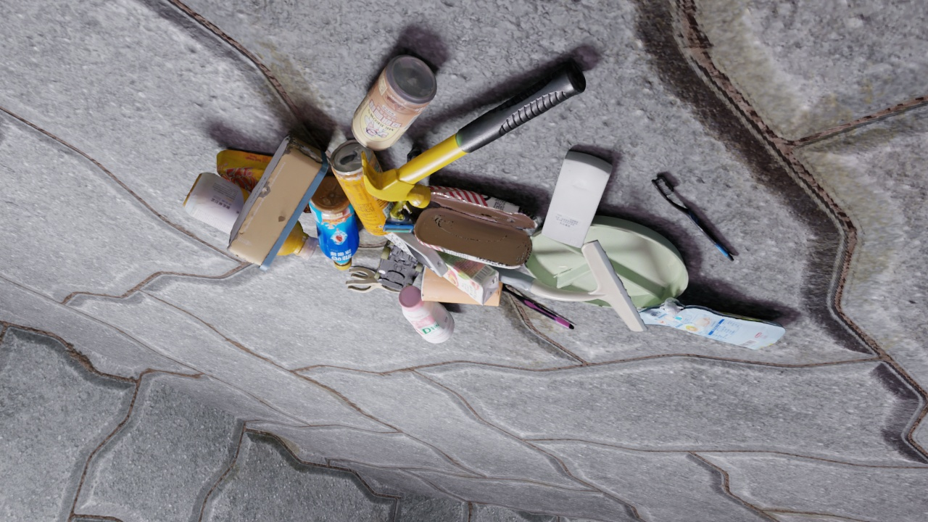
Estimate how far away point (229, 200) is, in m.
0.923
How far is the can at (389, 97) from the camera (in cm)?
72.9
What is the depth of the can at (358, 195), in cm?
89.7
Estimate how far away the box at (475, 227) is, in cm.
88.3
